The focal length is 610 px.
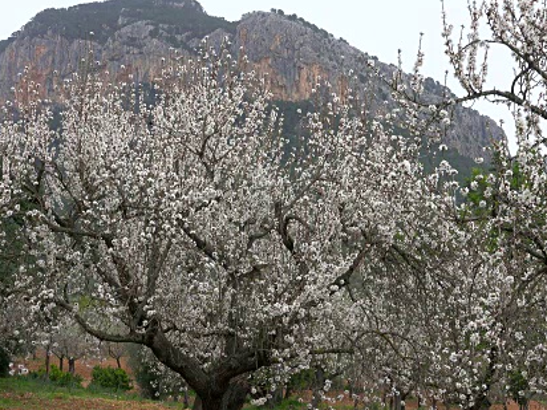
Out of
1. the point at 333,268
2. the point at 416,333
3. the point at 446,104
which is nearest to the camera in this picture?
the point at 446,104

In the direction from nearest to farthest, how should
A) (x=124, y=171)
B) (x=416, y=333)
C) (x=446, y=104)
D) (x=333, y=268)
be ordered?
1. (x=446, y=104)
2. (x=333, y=268)
3. (x=124, y=171)
4. (x=416, y=333)

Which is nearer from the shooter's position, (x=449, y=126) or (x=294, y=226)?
(x=449, y=126)

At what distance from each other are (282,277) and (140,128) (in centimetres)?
503

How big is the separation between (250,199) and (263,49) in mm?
72456

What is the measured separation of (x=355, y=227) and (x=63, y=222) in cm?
513

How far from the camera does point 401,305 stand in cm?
1009

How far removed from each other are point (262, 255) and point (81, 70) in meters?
4.71

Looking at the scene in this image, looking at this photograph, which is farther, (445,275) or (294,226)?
(294,226)

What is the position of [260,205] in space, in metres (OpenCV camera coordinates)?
(-0.22, 0.00, 10.93)

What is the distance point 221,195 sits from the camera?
9855mm

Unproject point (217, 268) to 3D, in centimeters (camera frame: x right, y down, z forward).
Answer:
(-87, 99, 949)

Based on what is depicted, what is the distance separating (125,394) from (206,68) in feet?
86.3

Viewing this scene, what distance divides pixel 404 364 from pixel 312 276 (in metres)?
2.09

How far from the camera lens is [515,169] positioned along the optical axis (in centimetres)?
845

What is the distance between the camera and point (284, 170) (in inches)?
458

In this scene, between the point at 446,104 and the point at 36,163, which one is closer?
the point at 446,104

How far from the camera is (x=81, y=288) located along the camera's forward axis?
38.4 feet

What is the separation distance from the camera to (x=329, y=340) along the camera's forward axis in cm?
1175

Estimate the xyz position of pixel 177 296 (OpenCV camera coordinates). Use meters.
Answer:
(-1.64, 1.56, 10.48)

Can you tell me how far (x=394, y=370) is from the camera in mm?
8960

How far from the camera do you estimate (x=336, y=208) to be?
9130mm

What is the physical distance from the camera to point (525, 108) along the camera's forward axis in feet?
20.4
